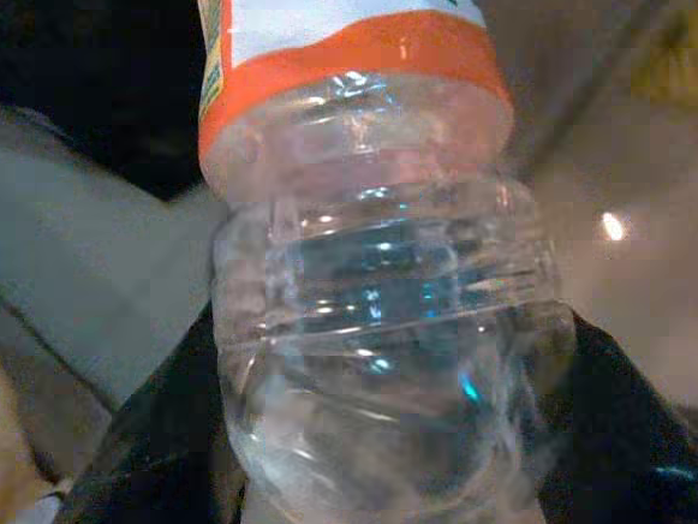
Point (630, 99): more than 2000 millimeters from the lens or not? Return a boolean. false
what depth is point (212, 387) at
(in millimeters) 70 millimeters from the camera.
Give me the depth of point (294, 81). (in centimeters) I'd estimate 6.8 centimeters.
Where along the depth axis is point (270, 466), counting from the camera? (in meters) Estimated at 0.066 meters.
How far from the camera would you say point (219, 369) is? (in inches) Somewhere near 2.8 inches.
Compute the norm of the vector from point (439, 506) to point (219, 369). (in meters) Approximately 0.035 meters.
